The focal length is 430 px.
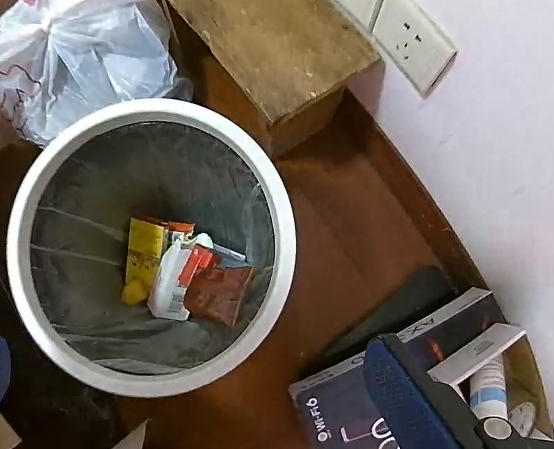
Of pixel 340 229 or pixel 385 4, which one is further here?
pixel 340 229

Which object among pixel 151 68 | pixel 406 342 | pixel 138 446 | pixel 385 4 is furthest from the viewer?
pixel 151 68

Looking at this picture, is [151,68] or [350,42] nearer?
[350,42]

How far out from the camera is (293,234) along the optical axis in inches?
13.08

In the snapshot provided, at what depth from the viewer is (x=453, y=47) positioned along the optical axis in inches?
13.20

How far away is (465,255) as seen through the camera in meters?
0.537

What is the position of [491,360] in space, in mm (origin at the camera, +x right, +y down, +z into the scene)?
(260, 156, 441)

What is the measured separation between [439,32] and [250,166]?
212mm

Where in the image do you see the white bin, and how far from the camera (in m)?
(276, 189), 0.337 m

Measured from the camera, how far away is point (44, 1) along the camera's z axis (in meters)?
0.495

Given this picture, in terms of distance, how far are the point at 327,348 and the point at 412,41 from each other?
406 millimetres

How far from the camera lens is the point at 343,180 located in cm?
62.4

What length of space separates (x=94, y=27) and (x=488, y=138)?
0.517 metres

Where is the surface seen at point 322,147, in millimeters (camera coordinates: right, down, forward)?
(70, -113, 632)

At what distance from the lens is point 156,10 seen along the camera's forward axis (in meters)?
0.552

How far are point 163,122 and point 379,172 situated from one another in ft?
1.204

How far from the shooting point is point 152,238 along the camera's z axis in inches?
20.47

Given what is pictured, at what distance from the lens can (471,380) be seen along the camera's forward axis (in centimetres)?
44.4
